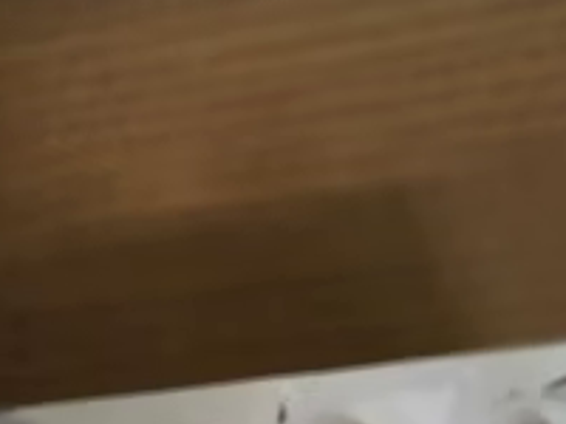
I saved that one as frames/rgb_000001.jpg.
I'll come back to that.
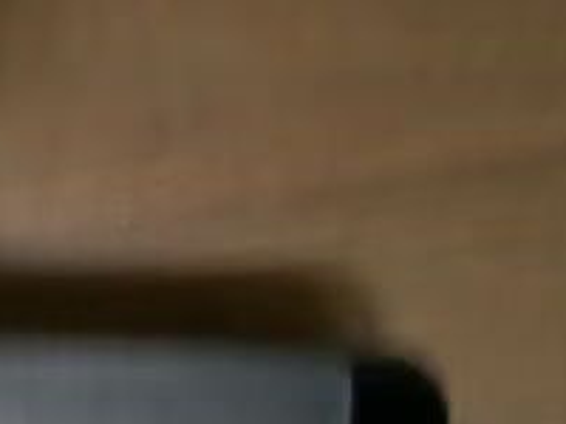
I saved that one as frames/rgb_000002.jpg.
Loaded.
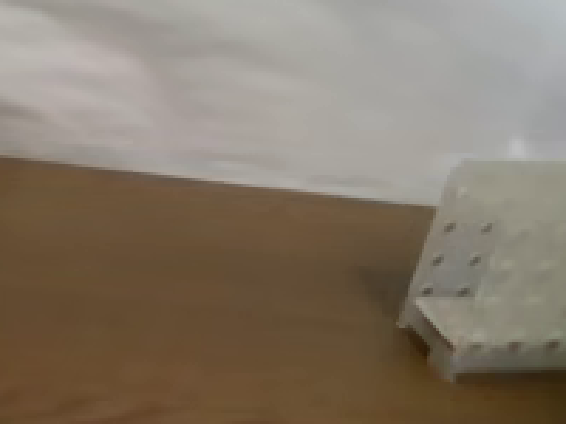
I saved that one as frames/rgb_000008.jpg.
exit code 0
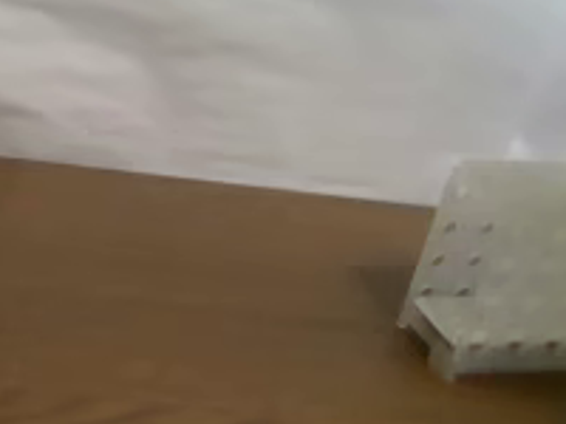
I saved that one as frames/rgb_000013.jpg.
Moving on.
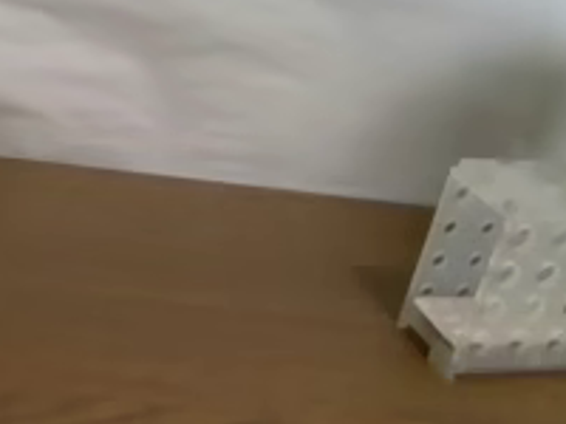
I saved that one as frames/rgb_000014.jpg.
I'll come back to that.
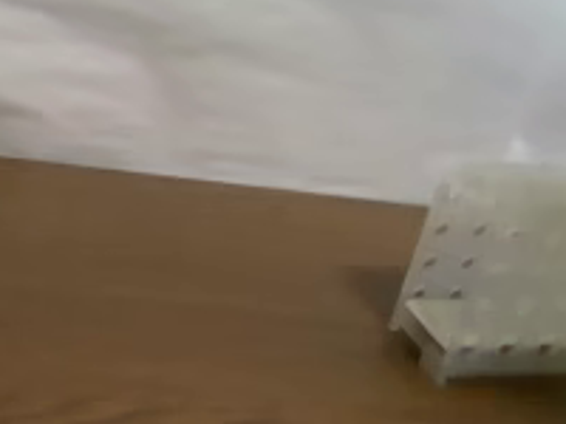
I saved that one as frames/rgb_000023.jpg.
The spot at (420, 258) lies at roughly 50 cm from the camera.
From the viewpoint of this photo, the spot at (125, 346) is 45 cm away.
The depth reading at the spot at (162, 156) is 64 cm.
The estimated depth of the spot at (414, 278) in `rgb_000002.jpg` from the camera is 34 cm.
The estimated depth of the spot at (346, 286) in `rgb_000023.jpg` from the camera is 56 cm.
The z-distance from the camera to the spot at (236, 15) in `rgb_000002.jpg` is 31 cm.
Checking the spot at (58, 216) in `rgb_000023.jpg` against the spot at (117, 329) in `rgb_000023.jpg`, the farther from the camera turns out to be the spot at (58, 216) in `rgb_000023.jpg`.
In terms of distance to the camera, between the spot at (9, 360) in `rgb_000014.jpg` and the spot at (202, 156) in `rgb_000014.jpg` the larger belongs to the spot at (202, 156) in `rgb_000014.jpg`.
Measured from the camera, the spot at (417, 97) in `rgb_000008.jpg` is 66 cm away.
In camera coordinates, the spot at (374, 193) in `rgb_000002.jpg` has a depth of 33 cm.
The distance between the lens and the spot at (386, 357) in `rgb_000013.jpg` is 50 cm.
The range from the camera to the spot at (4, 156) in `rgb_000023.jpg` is 62 cm.
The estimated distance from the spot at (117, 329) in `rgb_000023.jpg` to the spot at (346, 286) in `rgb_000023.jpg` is 15 cm.
